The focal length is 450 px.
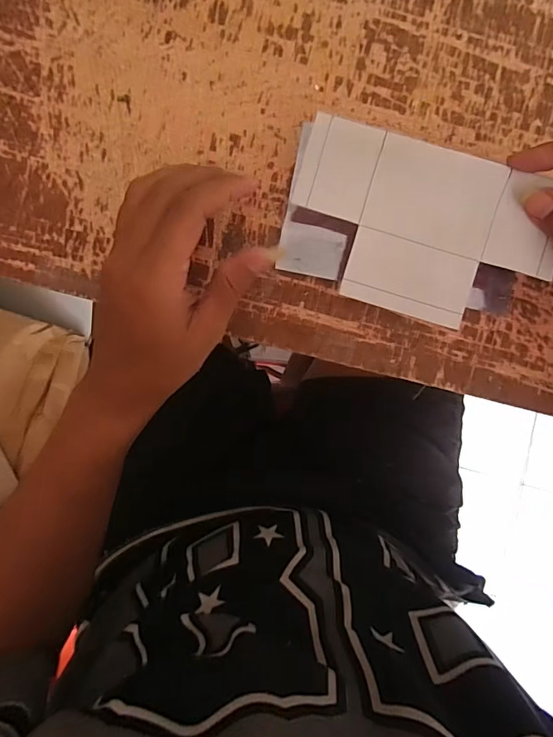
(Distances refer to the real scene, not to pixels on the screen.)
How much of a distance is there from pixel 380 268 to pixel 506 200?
8.8 cm

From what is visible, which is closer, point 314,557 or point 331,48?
point 331,48

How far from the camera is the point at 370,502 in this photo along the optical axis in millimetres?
461

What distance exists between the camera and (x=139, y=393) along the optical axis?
0.293 meters

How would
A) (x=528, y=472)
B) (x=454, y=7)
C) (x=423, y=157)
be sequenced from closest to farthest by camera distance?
(x=423, y=157)
(x=454, y=7)
(x=528, y=472)

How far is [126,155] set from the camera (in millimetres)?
310

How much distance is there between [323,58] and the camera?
0.299 m

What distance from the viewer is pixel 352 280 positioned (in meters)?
0.280

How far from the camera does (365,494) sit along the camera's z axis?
463 mm

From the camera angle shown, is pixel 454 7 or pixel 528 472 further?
pixel 528 472

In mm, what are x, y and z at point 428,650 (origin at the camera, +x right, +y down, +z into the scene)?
(98, 177, 299)

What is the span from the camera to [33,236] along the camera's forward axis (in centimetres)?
31.7

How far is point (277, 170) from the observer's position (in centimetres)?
30.8

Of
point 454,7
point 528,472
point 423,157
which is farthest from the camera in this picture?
point 528,472

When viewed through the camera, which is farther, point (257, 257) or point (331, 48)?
point (331, 48)

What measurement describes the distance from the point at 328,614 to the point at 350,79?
1.225ft

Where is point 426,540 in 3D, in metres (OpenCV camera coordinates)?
(0.157, 0.175, 0.475)

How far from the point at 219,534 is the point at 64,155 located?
0.314 meters

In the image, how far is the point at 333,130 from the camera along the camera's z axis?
0.866 feet

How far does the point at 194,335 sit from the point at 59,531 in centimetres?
17.2

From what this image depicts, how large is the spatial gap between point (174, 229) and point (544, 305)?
265mm

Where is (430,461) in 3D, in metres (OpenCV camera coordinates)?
(0.170, 0.099, 0.492)

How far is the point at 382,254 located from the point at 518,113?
6.33 inches
